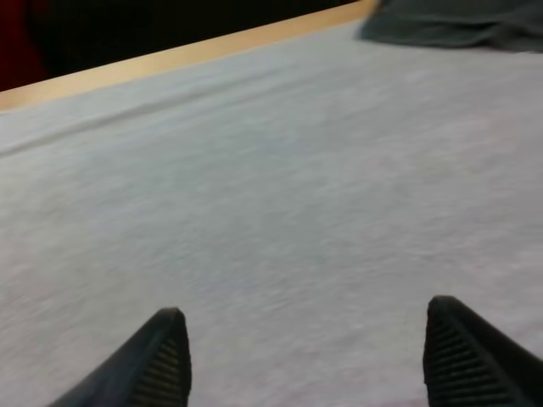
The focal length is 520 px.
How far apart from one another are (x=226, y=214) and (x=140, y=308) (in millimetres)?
112

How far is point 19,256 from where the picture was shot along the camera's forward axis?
1.478ft

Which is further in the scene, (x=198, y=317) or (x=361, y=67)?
(x=361, y=67)

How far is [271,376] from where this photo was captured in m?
0.35

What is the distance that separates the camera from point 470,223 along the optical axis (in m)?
0.42

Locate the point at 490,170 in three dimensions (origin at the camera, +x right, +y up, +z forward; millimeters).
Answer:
(184, 38, 461)

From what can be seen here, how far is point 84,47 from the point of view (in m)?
1.11

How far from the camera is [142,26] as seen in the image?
1.09m

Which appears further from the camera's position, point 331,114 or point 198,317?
point 331,114

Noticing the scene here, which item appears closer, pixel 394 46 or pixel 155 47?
pixel 394 46

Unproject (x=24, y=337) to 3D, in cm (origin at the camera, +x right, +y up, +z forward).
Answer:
(-19.4, -9.3, 39.1)

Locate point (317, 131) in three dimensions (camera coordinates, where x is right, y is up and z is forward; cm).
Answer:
(3.6, 8.4, 53.1)

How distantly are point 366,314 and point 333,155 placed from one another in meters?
0.18

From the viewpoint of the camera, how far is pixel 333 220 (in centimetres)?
44.2

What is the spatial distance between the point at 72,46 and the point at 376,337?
1012mm

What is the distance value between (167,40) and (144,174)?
694 millimetres

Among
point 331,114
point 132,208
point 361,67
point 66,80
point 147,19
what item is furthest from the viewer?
point 147,19

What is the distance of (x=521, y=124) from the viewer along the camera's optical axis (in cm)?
50.0

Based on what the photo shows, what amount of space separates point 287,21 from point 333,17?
0.204ft

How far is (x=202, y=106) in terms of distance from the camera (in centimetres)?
58.4

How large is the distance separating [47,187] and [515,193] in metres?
0.43

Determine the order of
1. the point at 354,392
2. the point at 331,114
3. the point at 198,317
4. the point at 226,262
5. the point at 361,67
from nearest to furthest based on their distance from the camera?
the point at 354,392 < the point at 198,317 < the point at 226,262 < the point at 331,114 < the point at 361,67

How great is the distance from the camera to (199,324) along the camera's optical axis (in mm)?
383
